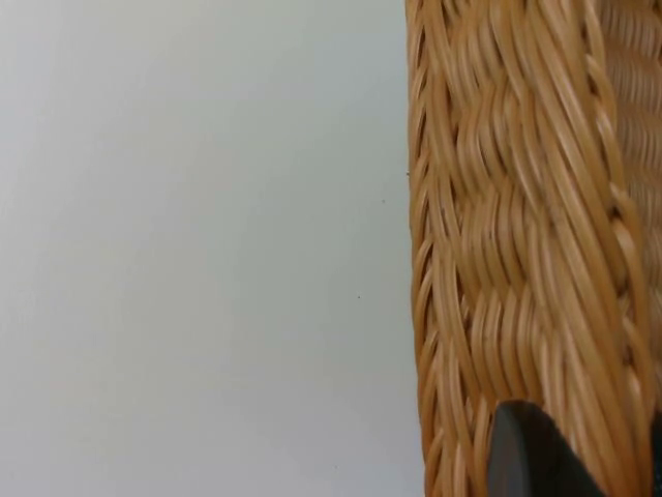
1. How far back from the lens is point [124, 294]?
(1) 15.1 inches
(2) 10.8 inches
2
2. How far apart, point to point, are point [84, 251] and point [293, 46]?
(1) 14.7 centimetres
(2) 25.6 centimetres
1
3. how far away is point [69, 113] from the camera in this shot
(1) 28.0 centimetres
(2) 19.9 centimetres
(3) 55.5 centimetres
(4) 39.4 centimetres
1
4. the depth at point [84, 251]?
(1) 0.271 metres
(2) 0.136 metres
1
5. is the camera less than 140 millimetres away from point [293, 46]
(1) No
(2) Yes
1
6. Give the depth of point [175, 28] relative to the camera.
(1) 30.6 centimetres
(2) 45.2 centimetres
1
